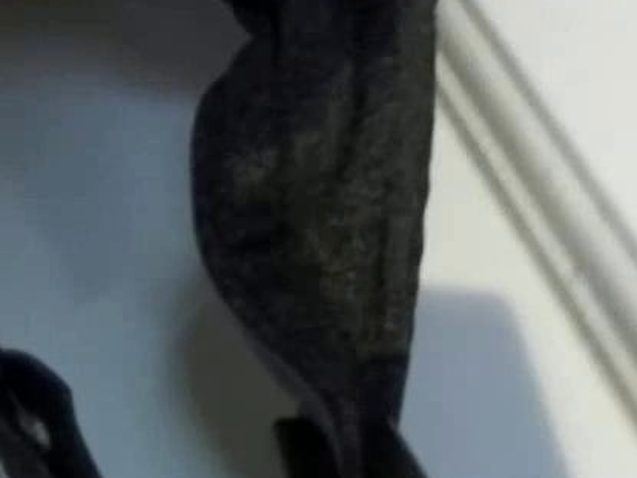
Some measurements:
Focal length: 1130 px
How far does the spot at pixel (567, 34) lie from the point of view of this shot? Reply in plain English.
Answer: That's 29.5 cm.
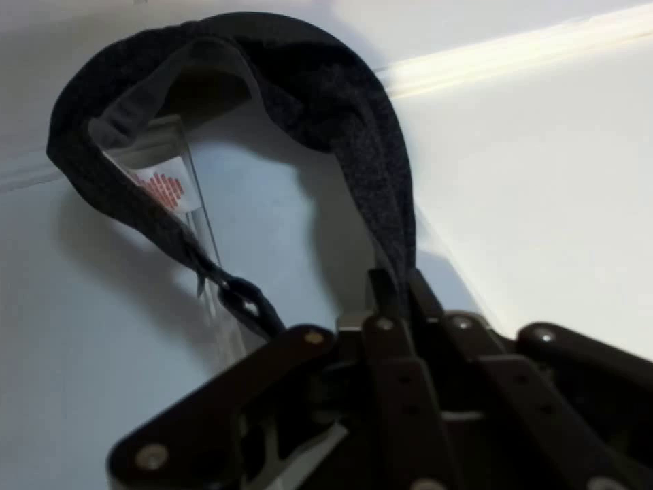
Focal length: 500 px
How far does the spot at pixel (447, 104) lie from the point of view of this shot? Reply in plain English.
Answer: That's 32.0 cm.
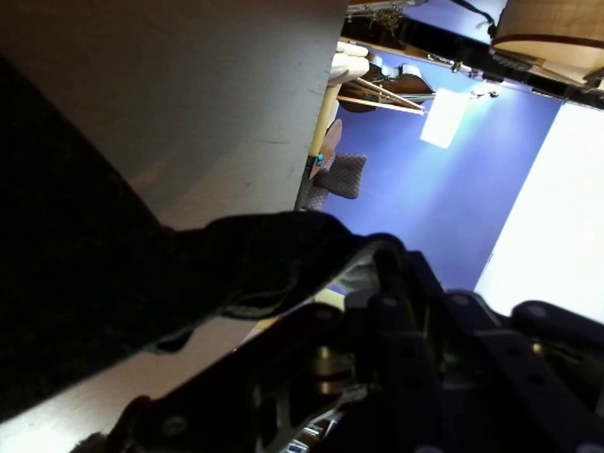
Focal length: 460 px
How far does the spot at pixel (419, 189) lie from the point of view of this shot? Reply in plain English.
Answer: That's 323.3 cm.
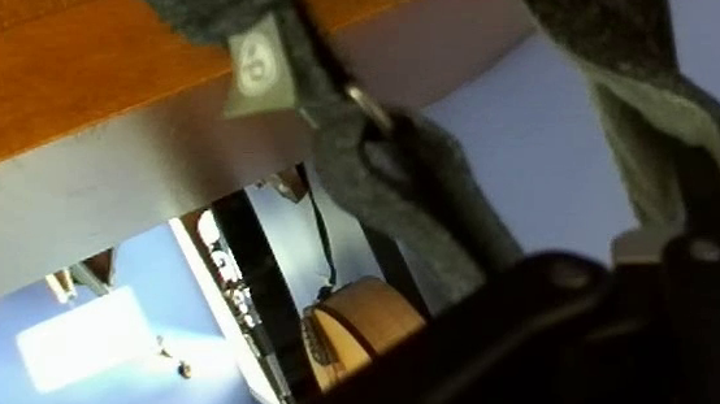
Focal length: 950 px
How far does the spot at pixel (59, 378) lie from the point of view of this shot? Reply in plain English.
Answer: That's 338.7 cm.
